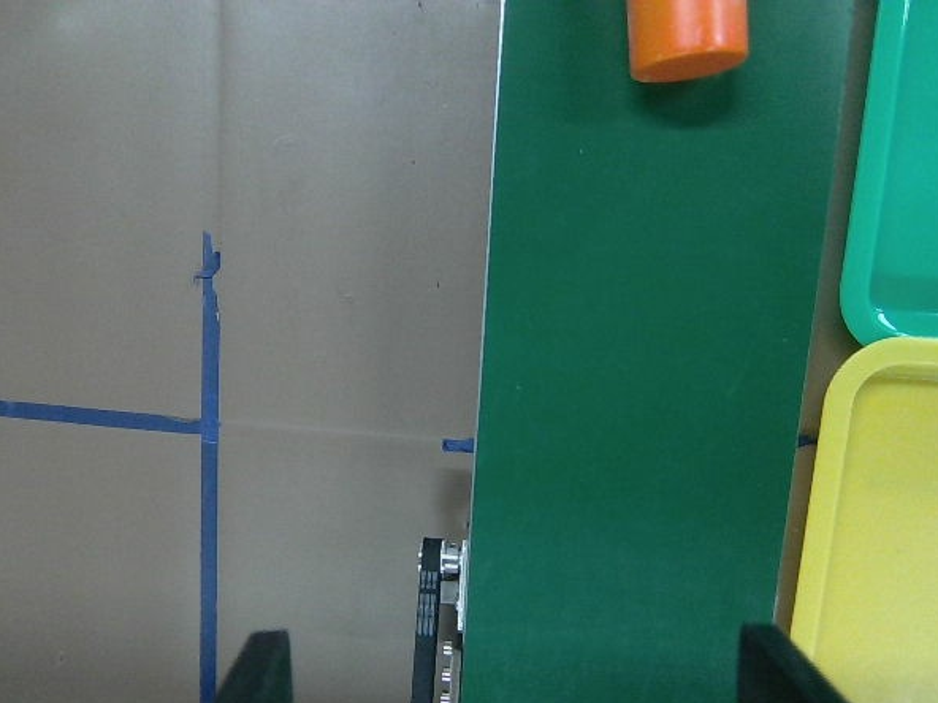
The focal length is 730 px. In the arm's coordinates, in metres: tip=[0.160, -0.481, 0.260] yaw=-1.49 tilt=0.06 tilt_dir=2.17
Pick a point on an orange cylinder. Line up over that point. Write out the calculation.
Orange cylinder: pixel (680, 38)
Where the gripper would land: (504, 453)
Offset right in the image ≈ 0.071 m
Offset up in the image ≈ 0.175 m
Image right, in the arm's axes = (cos(yaw), sin(yaw)) = (cos(-1.49), sin(-1.49)) = (0.081, -0.997)
Image up, in the arm's axes = (-sin(yaw), cos(yaw)) = (0.997, 0.081)
Move = offset right · image right + offset up · image up = 0.071 · (0.081, -0.997) + 0.175 · (0.997, 0.081) = (0.180, -0.057) m
Target = tip + move = (0.160, -0.481) + (0.180, -0.057) = (0.340, -0.538) m
Length of the move = √(0.180² + (-0.057)²) = 0.189 m
Already lined up (within 0.02 m)? 0.189 ≥ 0.02, so no
